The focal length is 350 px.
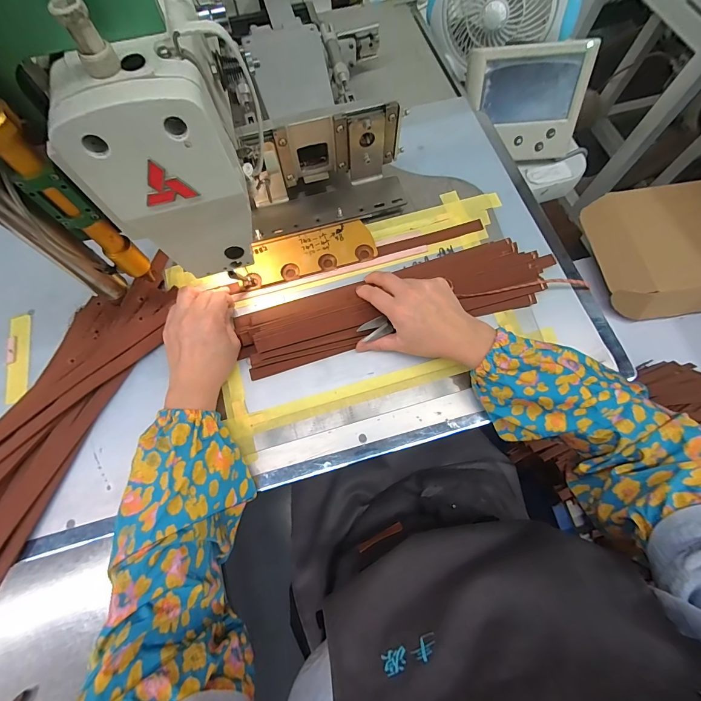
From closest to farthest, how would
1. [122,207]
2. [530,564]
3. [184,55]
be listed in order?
[184,55], [122,207], [530,564]

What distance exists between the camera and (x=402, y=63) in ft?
2.000

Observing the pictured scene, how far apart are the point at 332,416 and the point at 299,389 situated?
0.052 m

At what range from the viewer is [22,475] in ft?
1.220

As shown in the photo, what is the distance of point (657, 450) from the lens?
313mm

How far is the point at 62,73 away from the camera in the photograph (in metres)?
0.209

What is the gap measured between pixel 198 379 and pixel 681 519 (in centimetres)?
43.7

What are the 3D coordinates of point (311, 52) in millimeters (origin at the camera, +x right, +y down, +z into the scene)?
(-50, -382, 445)

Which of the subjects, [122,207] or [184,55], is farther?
[122,207]

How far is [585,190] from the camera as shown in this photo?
4.419ft

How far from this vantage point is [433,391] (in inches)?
15.79

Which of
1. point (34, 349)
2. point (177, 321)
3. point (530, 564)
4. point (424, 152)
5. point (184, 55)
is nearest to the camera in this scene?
point (184, 55)

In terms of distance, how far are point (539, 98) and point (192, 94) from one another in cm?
63.6

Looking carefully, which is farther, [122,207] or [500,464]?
[500,464]

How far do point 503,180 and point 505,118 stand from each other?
7.96 inches

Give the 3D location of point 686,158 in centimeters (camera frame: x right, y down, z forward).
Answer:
(120.9, -68.9, 124.8)

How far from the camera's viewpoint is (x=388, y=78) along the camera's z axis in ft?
1.988

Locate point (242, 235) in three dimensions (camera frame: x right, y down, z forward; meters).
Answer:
(-0.100, -0.107, 0.323)

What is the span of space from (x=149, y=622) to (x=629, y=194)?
1.114 meters

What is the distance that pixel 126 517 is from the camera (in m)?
0.309

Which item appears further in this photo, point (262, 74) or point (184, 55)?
point (262, 74)

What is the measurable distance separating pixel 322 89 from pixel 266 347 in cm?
33.3

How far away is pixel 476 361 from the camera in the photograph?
359mm
